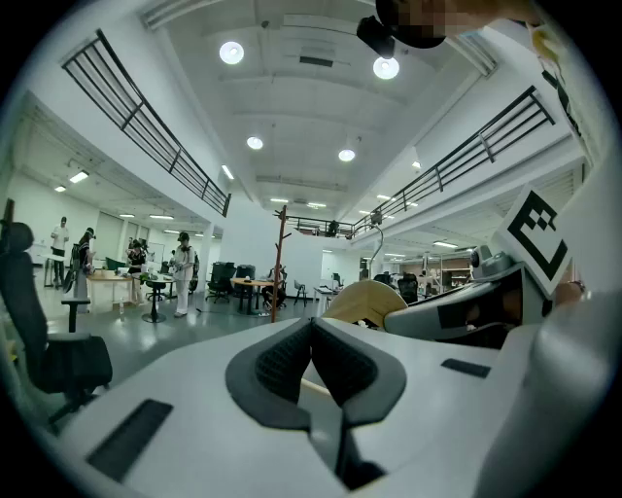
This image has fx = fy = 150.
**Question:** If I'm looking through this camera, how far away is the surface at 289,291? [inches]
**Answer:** 224.2 in

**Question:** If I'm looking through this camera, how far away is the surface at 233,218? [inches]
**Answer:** 221.2 in

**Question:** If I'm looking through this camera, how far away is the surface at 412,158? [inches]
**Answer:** 179.7 in

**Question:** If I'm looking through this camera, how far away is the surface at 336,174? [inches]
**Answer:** 282.1 in

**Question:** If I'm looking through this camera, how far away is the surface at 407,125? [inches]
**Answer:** 134.1 in

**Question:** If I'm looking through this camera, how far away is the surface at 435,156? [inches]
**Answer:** 113.0 in

